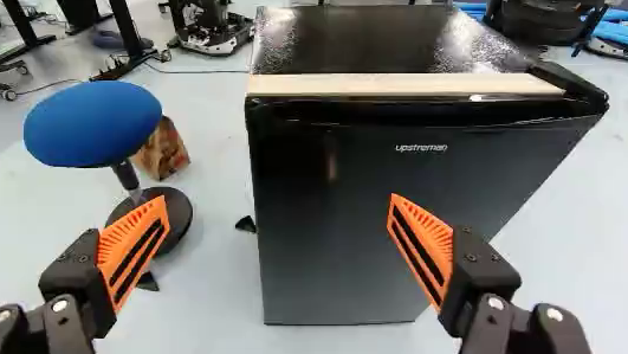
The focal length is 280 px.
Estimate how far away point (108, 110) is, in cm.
67.4
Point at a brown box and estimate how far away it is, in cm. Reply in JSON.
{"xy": [163, 149], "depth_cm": 120.3}
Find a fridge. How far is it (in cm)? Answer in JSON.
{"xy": [358, 214], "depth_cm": 48.1}
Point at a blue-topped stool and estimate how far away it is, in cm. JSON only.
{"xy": [92, 124], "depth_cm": 64.3}
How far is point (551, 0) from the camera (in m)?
1.506
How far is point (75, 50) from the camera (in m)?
2.448
